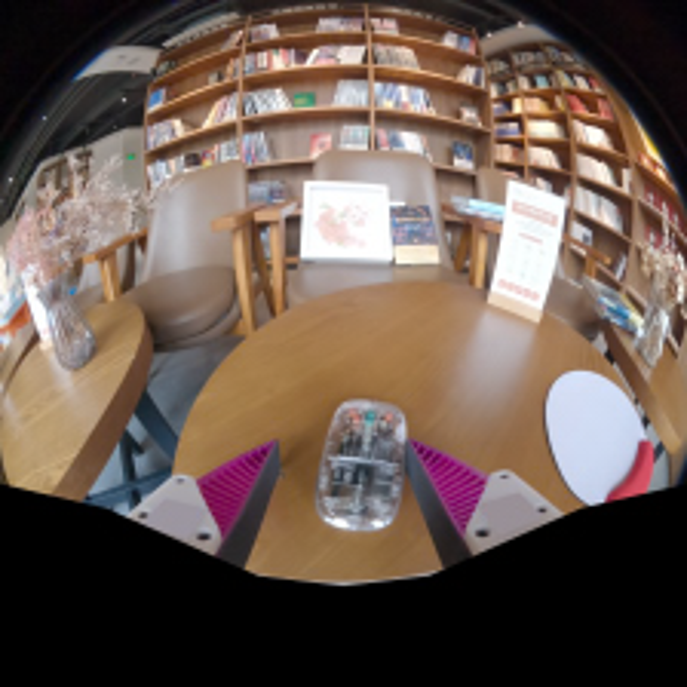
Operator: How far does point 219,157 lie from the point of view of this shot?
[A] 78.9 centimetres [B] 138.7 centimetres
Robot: [B]
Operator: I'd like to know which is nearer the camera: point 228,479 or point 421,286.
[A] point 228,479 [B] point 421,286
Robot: [A]
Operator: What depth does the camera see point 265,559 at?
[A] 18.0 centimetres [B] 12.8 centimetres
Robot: [B]
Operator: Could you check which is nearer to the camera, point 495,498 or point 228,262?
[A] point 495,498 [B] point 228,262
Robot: [A]
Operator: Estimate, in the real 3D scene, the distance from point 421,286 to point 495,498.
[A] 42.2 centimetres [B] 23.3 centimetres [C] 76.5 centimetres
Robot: [A]
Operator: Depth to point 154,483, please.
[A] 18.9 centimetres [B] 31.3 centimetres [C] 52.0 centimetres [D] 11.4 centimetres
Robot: [C]
